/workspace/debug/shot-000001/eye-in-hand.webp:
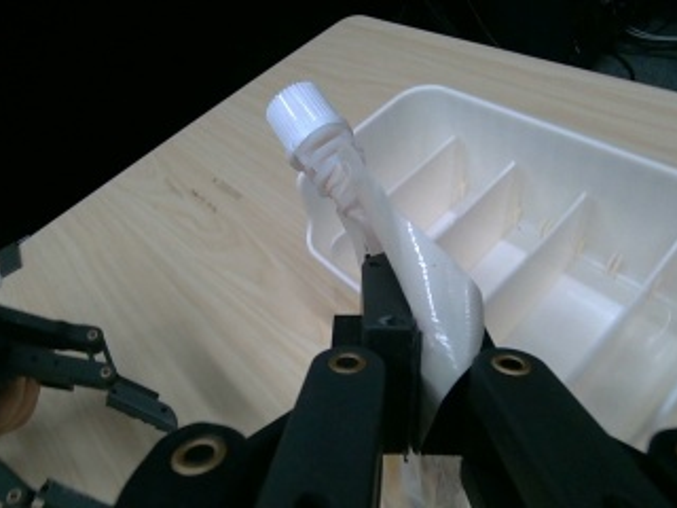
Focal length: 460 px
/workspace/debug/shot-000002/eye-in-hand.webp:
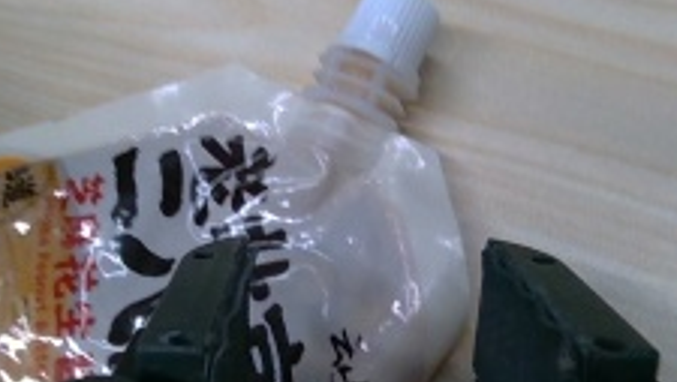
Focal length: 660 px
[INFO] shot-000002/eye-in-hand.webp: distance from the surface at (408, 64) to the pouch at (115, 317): 7.7 centimeters
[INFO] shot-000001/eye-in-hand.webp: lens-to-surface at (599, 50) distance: 144.1 centimeters
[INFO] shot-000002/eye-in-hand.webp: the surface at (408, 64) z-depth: 13.7 centimeters
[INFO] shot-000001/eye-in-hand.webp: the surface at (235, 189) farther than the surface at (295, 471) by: 40.7 centimeters
